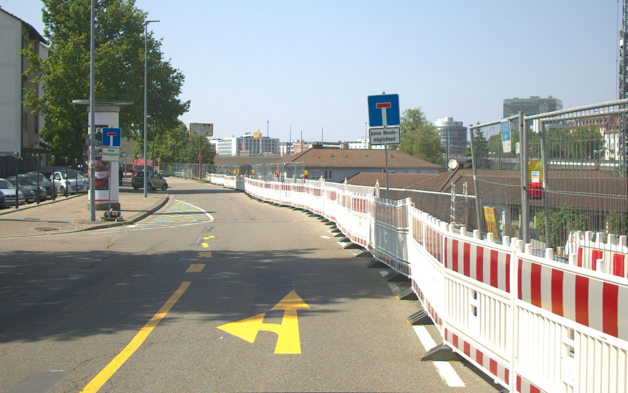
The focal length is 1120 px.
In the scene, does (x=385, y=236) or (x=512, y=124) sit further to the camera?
(x=385, y=236)

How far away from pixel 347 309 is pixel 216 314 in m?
1.48

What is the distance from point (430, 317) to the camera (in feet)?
37.1

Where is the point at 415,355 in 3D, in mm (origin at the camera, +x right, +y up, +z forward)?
(896, -1399, 9710)

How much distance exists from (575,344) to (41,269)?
13875 millimetres

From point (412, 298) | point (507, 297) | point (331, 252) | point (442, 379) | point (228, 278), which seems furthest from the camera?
point (331, 252)

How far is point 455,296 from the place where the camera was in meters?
9.17

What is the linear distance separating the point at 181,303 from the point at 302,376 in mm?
4940

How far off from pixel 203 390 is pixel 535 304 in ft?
8.63

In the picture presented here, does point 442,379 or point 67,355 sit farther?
point 67,355

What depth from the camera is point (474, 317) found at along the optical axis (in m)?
8.56

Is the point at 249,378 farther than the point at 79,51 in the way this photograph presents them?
No

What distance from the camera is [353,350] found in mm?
9916

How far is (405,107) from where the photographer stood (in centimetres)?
2115

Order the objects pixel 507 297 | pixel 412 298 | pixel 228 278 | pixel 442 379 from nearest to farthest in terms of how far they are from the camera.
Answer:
1. pixel 507 297
2. pixel 442 379
3. pixel 412 298
4. pixel 228 278

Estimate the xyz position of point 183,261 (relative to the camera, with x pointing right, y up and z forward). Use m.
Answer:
(-2.24, -1.19, 19.50)

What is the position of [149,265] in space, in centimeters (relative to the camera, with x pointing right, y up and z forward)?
(-275, -122, 1899)

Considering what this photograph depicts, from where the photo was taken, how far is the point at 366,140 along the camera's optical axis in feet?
69.1

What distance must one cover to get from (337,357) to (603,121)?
3.10 meters

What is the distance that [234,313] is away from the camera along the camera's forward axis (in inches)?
490

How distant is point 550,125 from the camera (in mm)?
8933

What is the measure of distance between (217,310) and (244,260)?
6.78m

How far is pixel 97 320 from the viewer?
12239 millimetres
